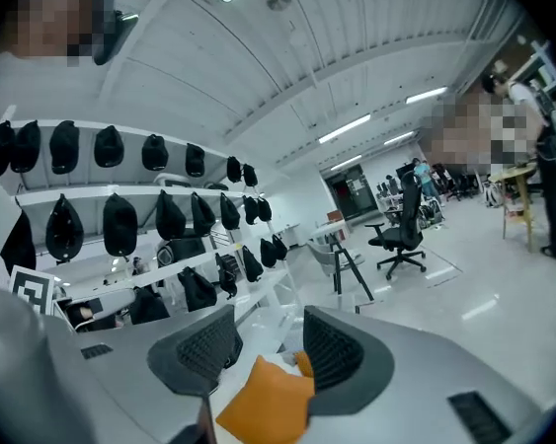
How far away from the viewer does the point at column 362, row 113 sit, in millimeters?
2952
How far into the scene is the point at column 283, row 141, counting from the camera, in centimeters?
321.7
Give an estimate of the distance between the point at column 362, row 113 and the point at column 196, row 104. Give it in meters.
3.559
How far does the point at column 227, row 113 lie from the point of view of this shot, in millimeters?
1884
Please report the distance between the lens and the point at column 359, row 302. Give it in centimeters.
130.1
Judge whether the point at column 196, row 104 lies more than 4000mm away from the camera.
no
